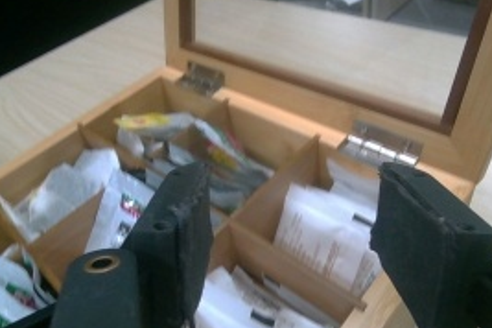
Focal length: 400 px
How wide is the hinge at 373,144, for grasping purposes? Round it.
Somewhere near 2 centimetres.
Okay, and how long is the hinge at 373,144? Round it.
I'd put the hinge at 373,144 at 4 centimetres.
